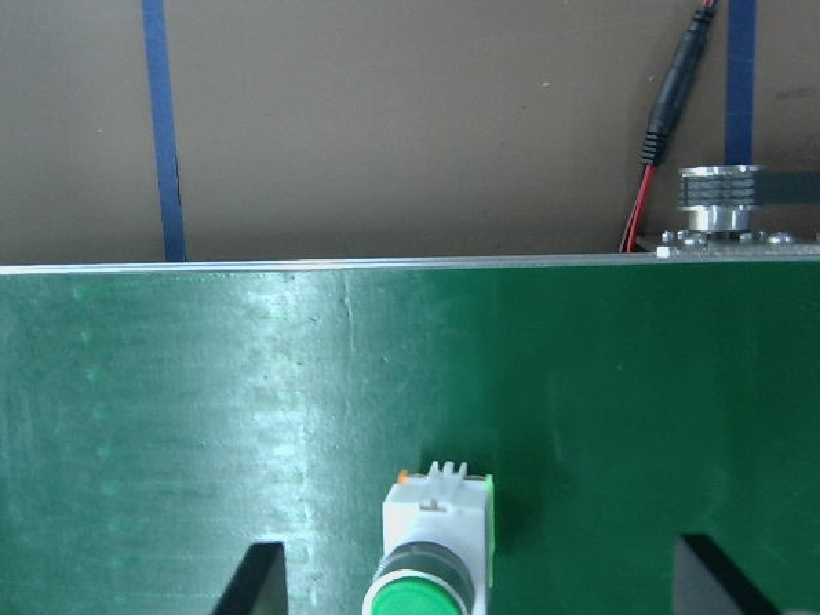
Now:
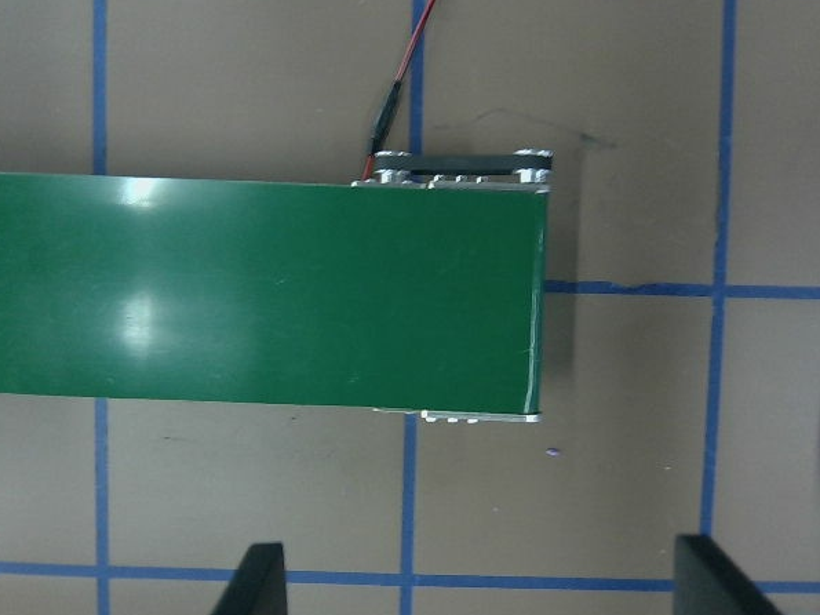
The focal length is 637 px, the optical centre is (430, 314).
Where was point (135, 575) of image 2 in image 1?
out of view
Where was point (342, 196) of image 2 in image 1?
[640, 280]
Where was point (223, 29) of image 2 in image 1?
out of view
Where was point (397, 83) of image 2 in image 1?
[706, 13]
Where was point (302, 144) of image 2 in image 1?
[514, 152]
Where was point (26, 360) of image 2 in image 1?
[79, 581]
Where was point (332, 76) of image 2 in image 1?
[569, 15]
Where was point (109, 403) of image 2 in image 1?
hidden
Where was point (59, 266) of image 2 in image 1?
[113, 427]
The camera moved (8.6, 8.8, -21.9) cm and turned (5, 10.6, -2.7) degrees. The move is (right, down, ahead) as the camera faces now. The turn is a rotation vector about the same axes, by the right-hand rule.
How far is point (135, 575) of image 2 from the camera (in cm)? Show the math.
In image 1: out of view, so can't triangulate
Estimated depth ≈ 51.2 cm
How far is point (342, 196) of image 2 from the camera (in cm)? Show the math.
In image 1: (640, 280)
Lens distortion: small
With the camera's turn undone = (640, 280) rotated by (-5, -10.6, 2.7) degrees = (515, 343)
Disparity in x = 515 - 342 = 173 px
Pixels from centre = 515 - 430 = 85 px
Depth = (focal length * move right - pixels from centre * move ahead) / disparity = (637 * 8.6 - 85 * (-21.9)) / 173 = (5478.2 - (-1861.5)) / 173 = 7339.7 / 173 = 42.4 cm
